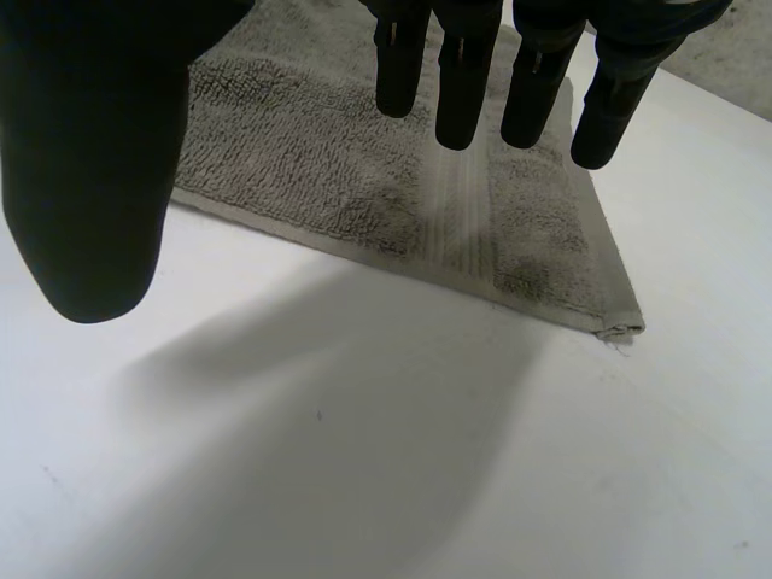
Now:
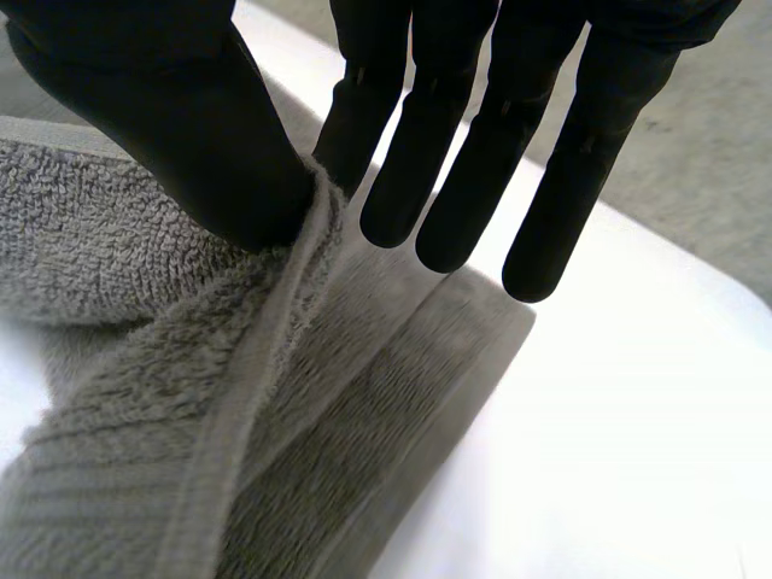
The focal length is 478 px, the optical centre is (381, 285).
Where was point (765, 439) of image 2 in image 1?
out of view
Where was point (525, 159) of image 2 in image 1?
[759, 119]
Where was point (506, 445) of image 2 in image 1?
out of view
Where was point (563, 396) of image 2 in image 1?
out of view
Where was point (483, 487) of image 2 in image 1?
out of view
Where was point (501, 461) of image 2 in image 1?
out of view
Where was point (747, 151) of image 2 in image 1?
out of view
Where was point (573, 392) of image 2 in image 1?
out of view
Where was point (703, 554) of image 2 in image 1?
out of view
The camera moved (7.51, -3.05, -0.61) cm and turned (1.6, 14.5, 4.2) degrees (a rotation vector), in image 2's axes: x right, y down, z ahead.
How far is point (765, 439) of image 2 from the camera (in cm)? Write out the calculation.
Same point in image 1: out of view, so can't triangulate
Depth ≈ 34.7 cm
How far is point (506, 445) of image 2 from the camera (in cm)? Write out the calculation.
Same point in image 1: out of view, so can't triangulate
Depth ≈ 24.1 cm
